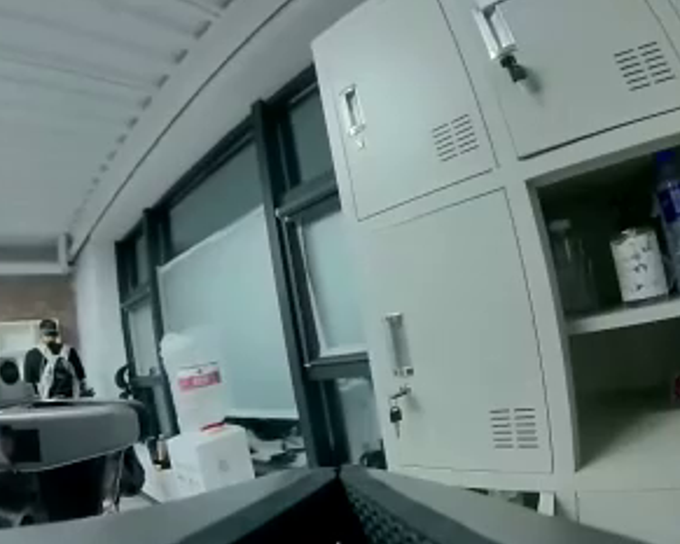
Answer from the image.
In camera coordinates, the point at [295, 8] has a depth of 1.391 m.
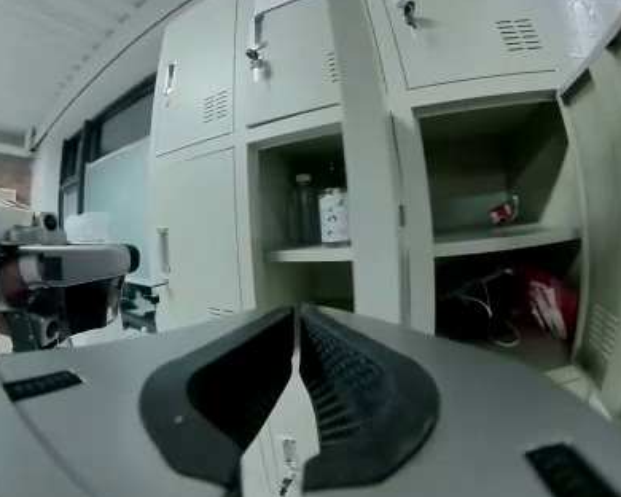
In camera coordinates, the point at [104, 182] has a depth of 1.893 m.
